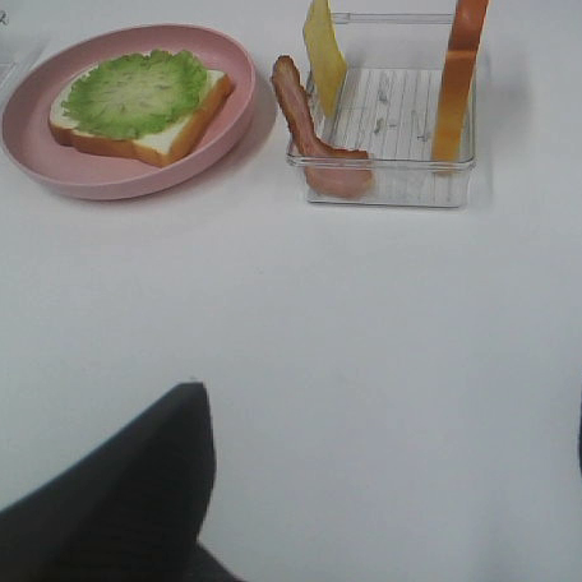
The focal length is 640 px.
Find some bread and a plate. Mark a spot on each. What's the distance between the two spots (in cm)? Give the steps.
Bread: at (166, 147), depth ≈ 49.1 cm
Plate: at (70, 172), depth ≈ 50.3 cm
Offset in the image plane ≈ 8.0 cm
Depth offset = 50.3 - 49.1 = 1.2 cm
Total distance = sqrt(offset in the image plane^2 + depth offset^2) = sqrt(8.0^2 + 1.2^2) = 8.1 cm
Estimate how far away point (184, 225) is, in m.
0.472
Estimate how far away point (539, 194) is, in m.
0.478
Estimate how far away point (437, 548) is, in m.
0.324
